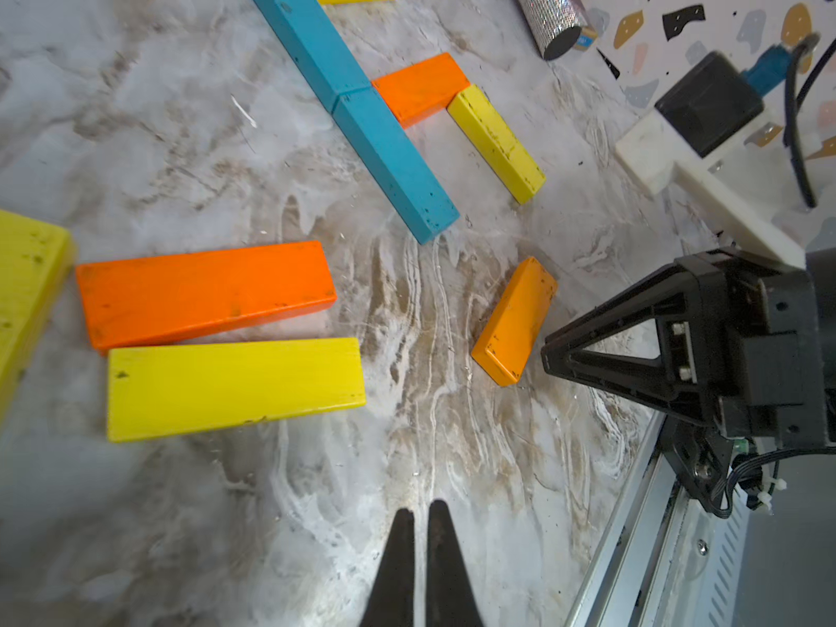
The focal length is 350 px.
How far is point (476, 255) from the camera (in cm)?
23.4
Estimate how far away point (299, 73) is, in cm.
20.3
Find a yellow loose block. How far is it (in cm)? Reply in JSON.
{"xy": [235, 387], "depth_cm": 13.0}
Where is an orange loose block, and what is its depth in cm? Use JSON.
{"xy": [207, 293], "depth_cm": 13.5}
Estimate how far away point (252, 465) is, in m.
0.14
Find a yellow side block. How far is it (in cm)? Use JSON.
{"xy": [496, 142], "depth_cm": 25.7}
